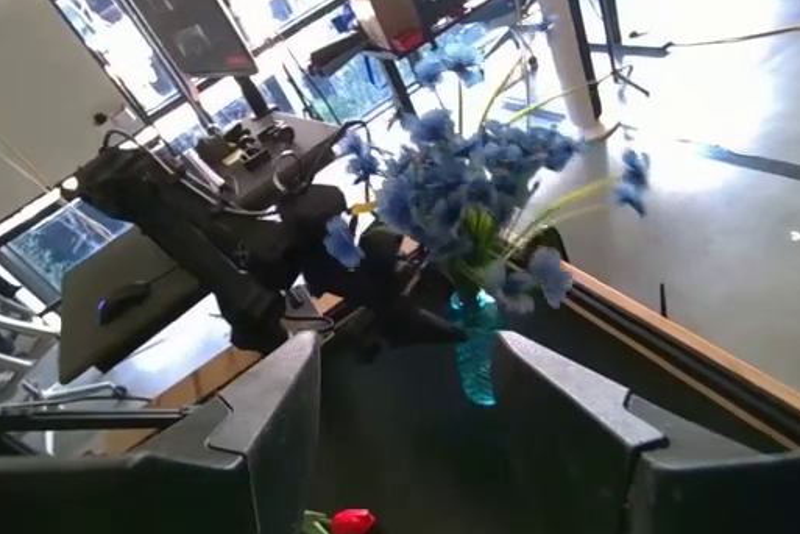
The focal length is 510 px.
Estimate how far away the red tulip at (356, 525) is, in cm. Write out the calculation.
Real size ~ 4.7 cm
Endpoints: (329, 525), (373, 525)
Size in pixels = 373 - 329 = 44 px
Distance from the camera = focal length * real size / size in pixels = 510 * 4.7 / 44 = 54.5 cm
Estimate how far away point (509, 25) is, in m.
3.410
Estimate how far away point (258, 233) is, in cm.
61.0
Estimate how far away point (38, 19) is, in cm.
249.5
